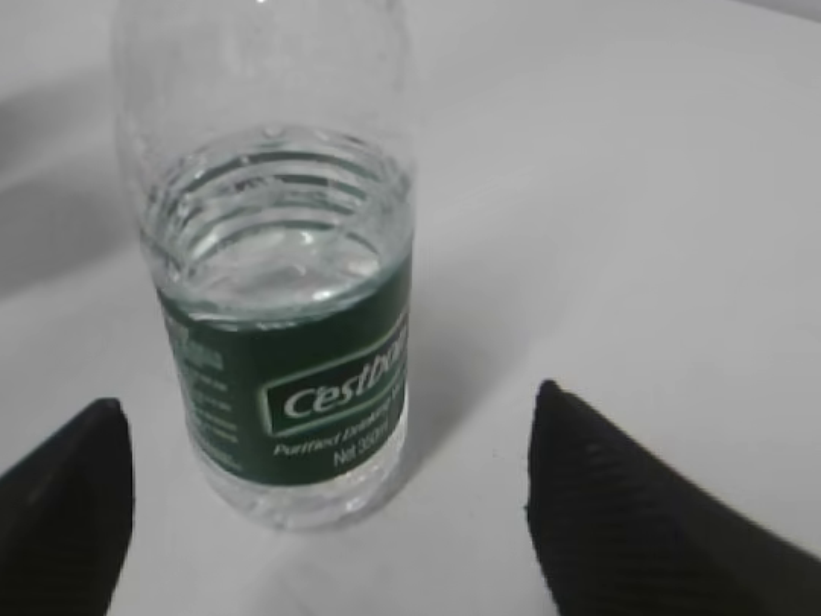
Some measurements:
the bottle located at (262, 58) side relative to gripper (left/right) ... left
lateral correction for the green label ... 0.7 centimeters to the left
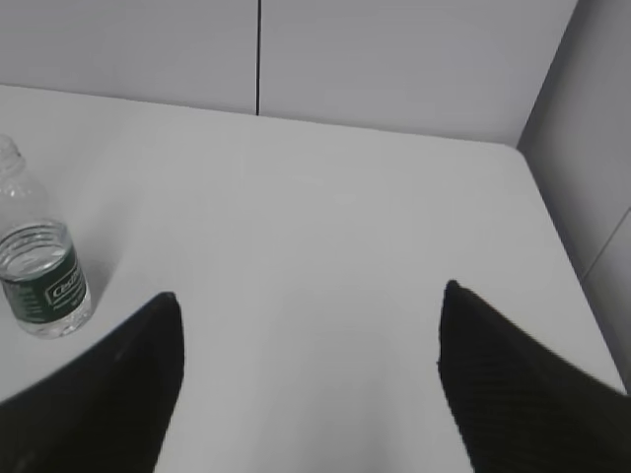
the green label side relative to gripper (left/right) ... left
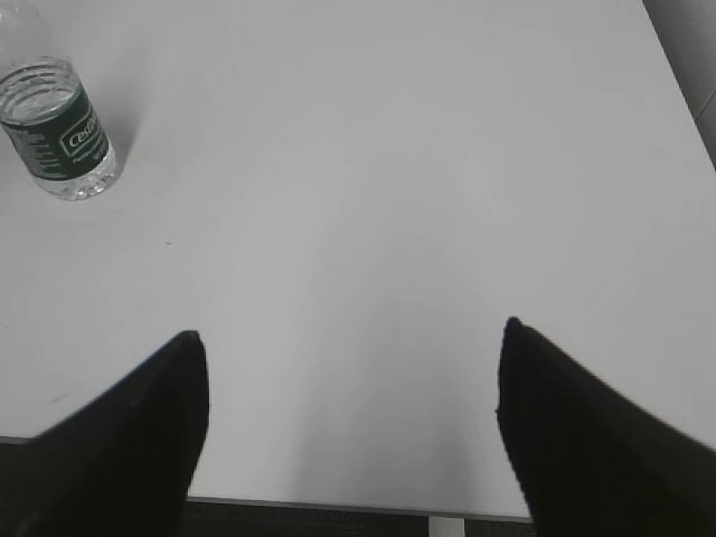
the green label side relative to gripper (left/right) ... left
